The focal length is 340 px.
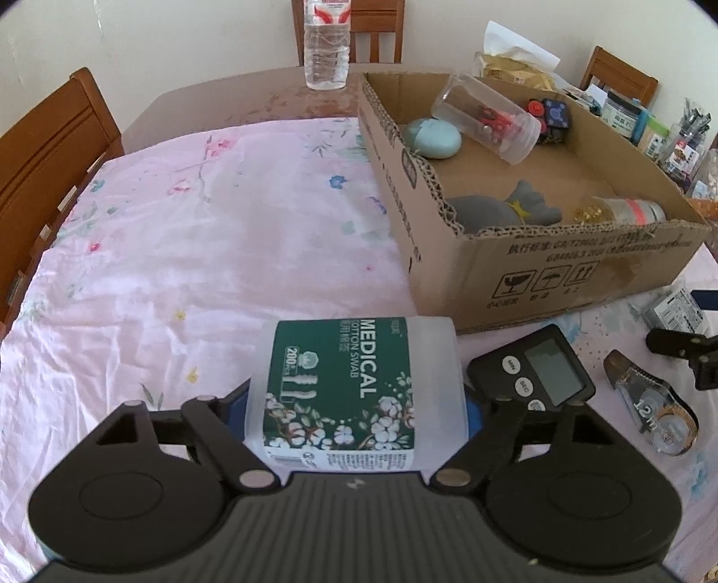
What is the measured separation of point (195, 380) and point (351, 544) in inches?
5.63

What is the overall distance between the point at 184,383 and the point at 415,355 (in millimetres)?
120

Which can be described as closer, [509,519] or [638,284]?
[509,519]

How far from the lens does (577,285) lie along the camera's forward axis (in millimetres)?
158

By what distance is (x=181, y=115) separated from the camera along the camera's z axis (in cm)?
38.7

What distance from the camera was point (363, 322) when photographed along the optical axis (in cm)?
13.2

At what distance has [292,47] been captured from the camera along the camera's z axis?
93.2 cm

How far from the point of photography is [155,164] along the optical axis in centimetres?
29.1

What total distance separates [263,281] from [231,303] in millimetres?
24

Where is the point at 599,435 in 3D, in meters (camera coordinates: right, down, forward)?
(0.069, 0.038, 0.070)

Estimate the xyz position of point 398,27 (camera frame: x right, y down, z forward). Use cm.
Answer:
(15.2, -95.7, 86.9)

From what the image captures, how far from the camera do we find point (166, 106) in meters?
0.427

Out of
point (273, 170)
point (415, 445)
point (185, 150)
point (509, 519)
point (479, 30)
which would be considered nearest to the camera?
point (509, 519)

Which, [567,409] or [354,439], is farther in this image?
[354,439]

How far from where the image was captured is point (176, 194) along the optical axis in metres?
0.255

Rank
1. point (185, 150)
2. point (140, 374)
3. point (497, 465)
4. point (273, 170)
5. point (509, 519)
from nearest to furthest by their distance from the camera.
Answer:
point (509, 519)
point (497, 465)
point (140, 374)
point (273, 170)
point (185, 150)

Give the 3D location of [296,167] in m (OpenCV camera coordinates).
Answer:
(-0.051, -0.117, 0.273)

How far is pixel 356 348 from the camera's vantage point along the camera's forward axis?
12.6cm

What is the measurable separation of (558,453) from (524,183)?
167 millimetres

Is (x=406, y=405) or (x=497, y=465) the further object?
(x=406, y=405)

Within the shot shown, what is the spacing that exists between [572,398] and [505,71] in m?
0.511

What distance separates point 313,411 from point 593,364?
173mm

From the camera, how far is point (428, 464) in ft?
0.342
